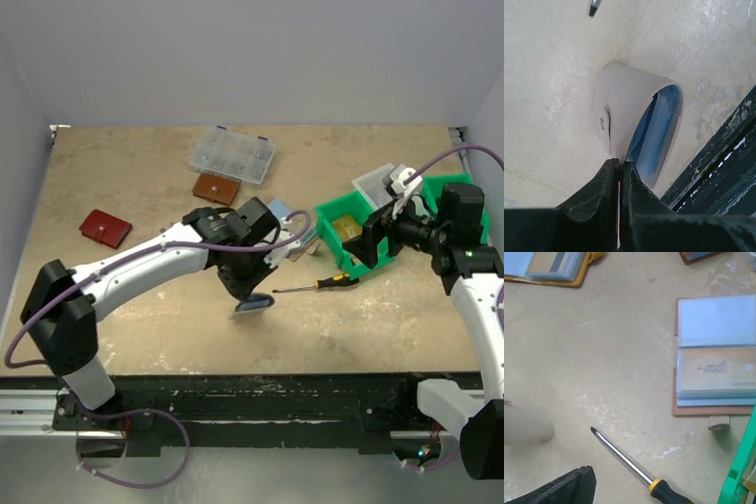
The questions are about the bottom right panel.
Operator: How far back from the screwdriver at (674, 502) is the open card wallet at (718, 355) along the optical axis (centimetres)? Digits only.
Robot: 6.7
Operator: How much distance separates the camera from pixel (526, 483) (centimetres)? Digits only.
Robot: 38.9
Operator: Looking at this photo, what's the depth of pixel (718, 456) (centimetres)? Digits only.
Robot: 34.8
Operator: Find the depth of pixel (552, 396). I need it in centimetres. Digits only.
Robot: 43.0
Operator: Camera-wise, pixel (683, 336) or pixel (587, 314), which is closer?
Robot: pixel (683, 336)
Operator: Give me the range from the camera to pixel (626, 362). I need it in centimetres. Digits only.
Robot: 42.7
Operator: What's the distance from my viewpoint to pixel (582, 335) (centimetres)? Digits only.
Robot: 46.0
